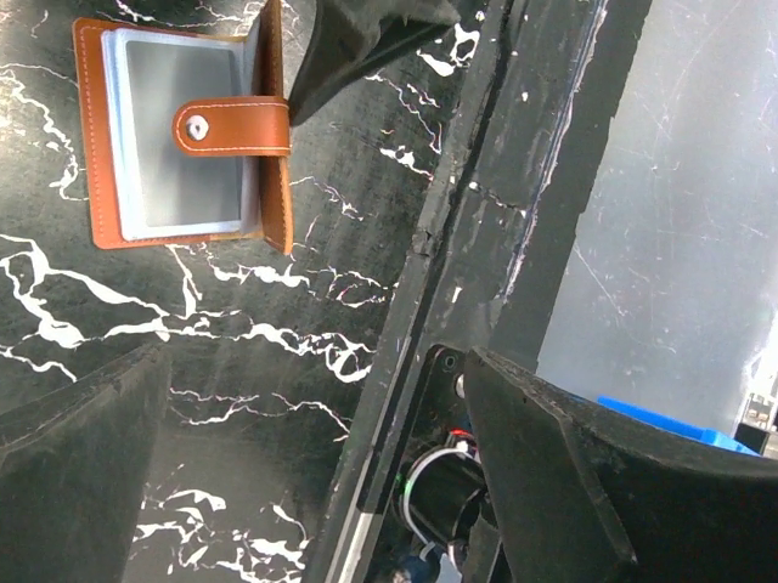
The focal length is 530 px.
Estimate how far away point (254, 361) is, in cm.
30.7
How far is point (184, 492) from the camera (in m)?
0.299
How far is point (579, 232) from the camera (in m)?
0.421
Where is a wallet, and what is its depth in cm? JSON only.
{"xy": [226, 112], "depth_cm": 19.8}
